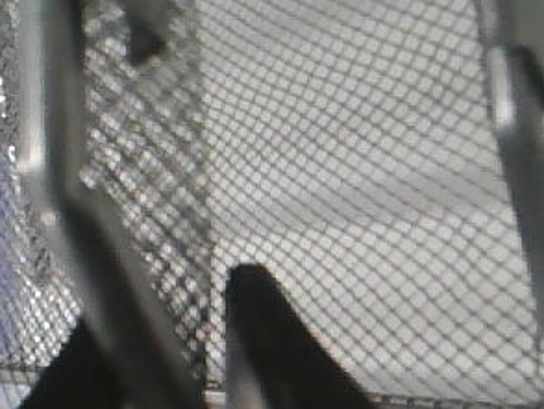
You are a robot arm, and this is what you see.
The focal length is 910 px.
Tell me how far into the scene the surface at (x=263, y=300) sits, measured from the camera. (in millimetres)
It's 104 millimetres away.
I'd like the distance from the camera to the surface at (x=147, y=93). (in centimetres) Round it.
8 centimetres or so.
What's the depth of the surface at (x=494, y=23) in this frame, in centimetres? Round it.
It's 11 centimetres away.
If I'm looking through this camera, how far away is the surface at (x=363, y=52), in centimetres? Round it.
Roughly 22 centimetres.
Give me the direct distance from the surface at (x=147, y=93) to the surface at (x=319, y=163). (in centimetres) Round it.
Around 15 centimetres, point to point.
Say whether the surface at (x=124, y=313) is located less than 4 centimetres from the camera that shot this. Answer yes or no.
No.
